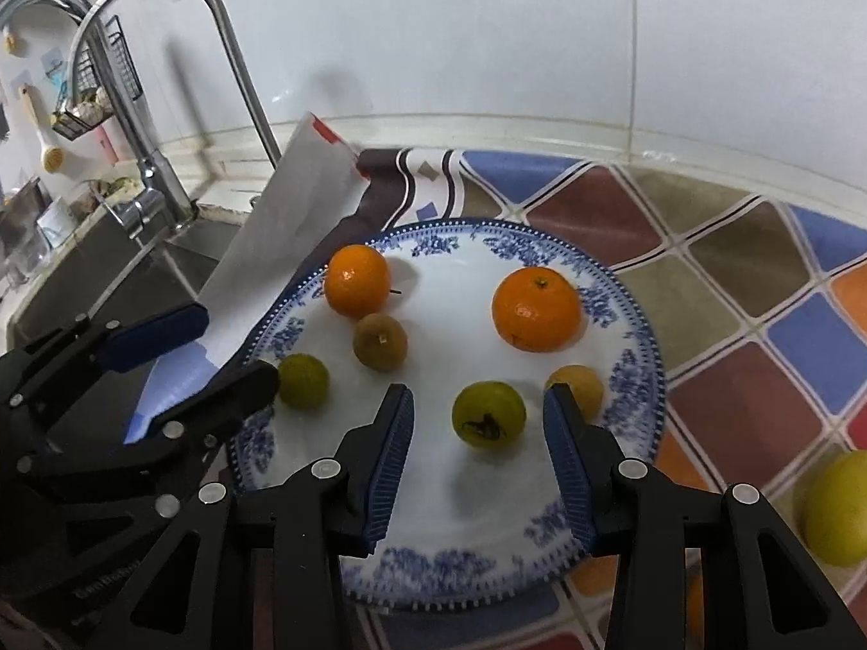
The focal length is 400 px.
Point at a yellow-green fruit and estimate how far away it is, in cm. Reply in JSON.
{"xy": [488, 414], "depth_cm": 14.6}
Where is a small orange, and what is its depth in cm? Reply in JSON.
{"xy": [534, 307], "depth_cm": 17.4}
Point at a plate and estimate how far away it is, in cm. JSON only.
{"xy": [477, 530], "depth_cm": 13.2}
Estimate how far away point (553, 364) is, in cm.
18.3
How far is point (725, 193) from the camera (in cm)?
19.9
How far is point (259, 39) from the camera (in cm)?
27.2
